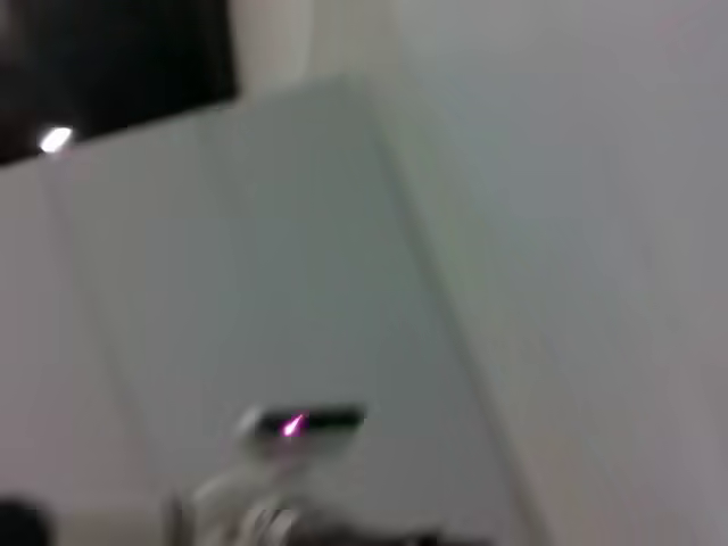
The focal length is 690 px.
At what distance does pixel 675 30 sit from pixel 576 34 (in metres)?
0.12

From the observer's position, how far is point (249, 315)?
1.09 meters

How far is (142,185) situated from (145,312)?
219mm

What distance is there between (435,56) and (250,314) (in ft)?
1.59

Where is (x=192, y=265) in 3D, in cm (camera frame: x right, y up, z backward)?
(-28.9, 1.5, -111.9)

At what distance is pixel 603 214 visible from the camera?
0.67 meters

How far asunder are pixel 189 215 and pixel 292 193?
17.4 centimetres

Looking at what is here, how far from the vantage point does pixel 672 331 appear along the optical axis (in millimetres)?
620

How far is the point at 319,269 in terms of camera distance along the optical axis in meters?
1.11

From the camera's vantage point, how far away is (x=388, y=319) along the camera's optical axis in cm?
108.7

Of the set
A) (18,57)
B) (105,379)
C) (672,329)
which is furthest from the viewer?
(18,57)

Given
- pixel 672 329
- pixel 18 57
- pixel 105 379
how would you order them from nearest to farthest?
1. pixel 672 329
2. pixel 105 379
3. pixel 18 57

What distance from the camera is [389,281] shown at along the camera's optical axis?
1105 mm

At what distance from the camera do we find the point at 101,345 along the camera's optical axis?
3.554 feet

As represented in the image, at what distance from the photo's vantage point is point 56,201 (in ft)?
3.79

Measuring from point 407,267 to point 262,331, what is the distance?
0.829 ft

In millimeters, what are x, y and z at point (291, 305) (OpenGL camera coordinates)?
(-127, -48, -1095)

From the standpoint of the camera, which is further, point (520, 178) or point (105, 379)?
point (105, 379)

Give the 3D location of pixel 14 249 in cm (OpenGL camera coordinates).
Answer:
(-58.1, 4.1, -113.2)

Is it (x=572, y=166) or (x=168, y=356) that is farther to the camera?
(x=168, y=356)

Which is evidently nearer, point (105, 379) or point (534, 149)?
point (534, 149)

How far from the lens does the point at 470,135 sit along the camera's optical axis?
2.783ft

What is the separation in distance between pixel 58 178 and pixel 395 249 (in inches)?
22.85
